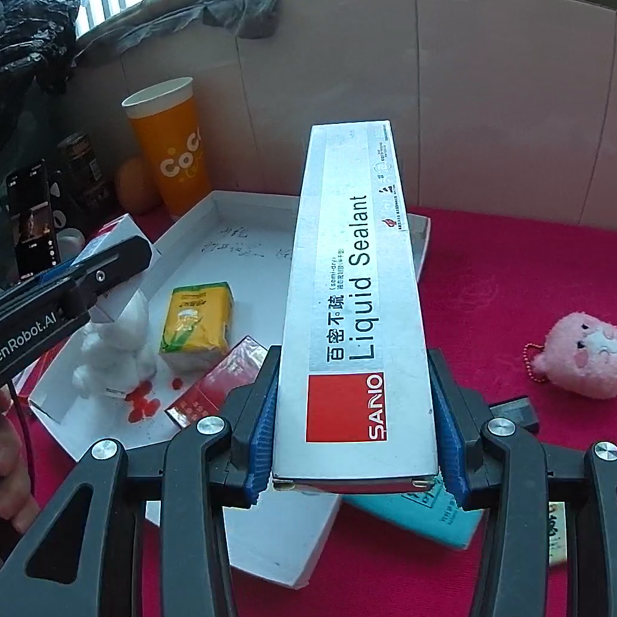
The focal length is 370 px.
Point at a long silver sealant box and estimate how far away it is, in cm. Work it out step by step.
Location: (358, 311)
Edge pixels: (286, 307), (420, 306)
Span in the image = √((420 - 286)² + (307 - 306)²) = 134 px
Real span ≈ 4.0 cm
Distance from the camera = focal length × real span / span in the image = 370 × 4.0 / 134 = 11.0 cm
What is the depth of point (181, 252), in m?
0.361
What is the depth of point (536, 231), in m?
0.365
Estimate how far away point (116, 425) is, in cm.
22.6
